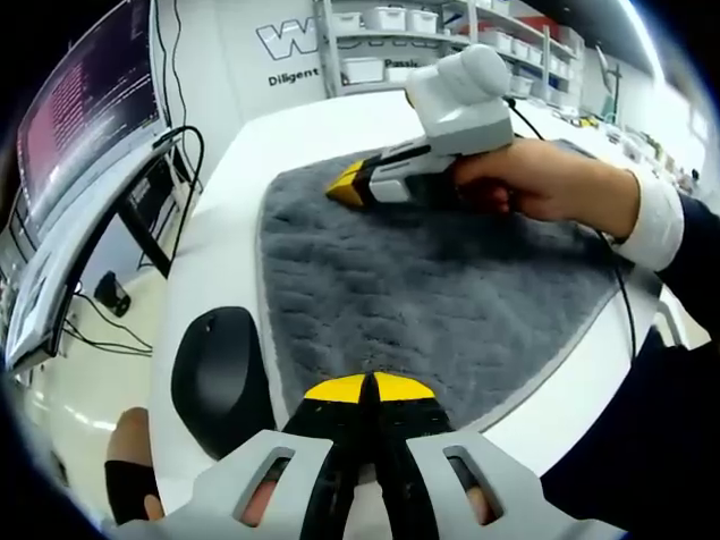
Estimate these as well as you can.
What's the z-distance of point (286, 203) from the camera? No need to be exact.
Roughly 0.25 m from the viewpoint.

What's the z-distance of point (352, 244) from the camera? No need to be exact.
Roughly 0.19 m from the viewpoint.

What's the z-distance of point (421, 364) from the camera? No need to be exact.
Roughly 0.12 m from the viewpoint.

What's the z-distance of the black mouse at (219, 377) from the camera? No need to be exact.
Roughly 0.10 m from the viewpoint.

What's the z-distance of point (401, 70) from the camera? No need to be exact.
Roughly 1.82 m from the viewpoint.

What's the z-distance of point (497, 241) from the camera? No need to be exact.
Roughly 0.18 m from the viewpoint.

